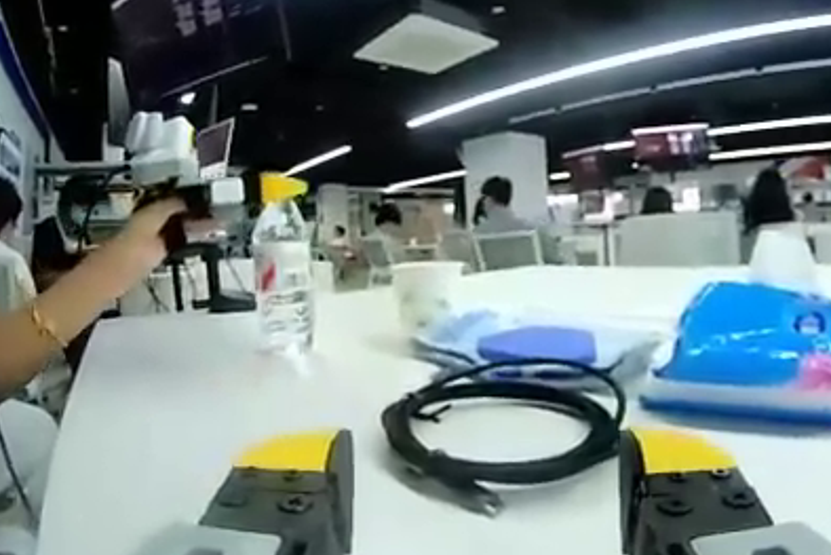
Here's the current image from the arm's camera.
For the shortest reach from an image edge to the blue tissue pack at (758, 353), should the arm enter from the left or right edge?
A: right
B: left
A: right
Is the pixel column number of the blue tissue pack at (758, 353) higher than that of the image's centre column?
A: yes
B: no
A: yes
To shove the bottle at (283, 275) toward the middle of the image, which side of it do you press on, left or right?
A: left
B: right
A: left
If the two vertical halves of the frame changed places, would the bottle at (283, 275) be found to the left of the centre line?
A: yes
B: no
B: no
